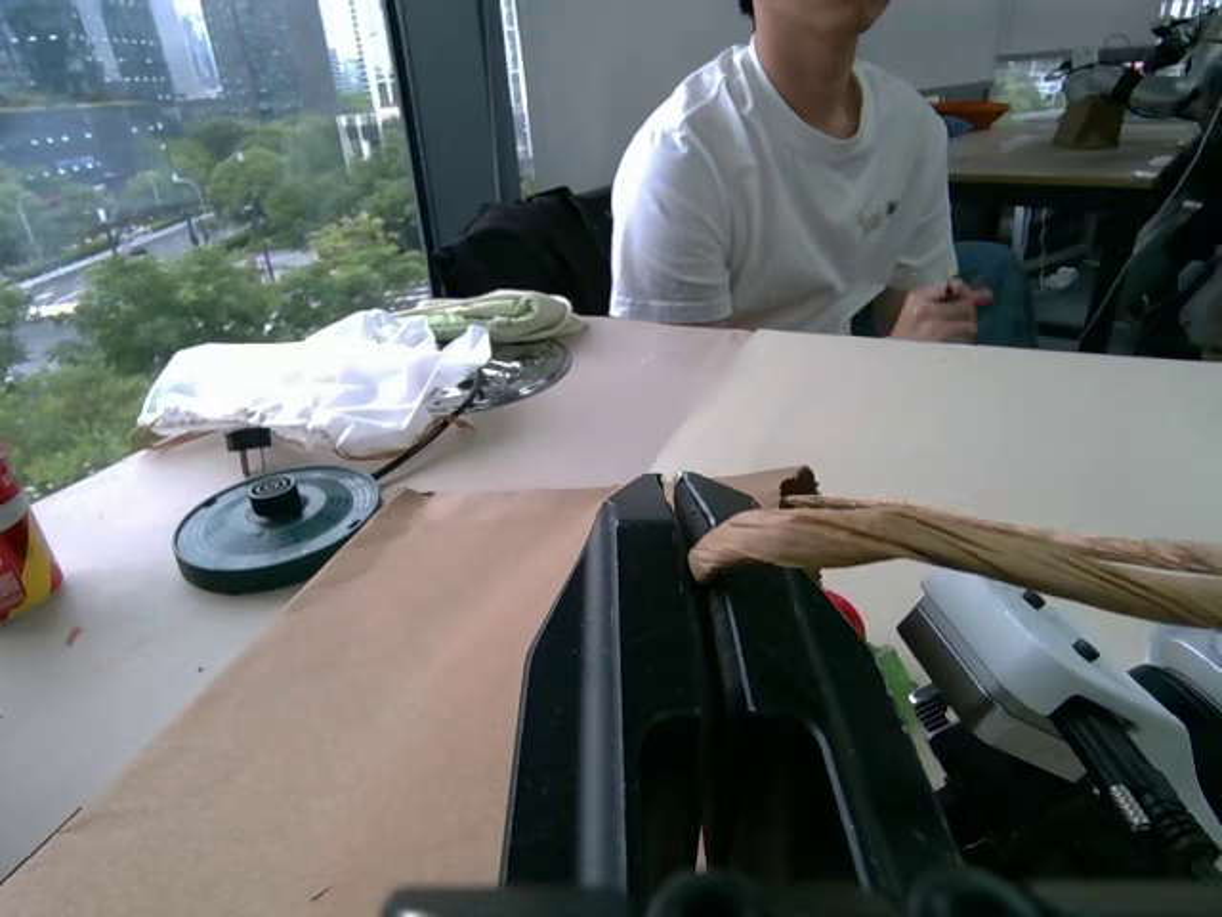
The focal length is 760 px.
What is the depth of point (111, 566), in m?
0.413
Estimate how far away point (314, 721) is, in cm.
26.1
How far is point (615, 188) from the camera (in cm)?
86.4
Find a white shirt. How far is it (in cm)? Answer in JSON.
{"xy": [783, 191], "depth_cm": 82.2}
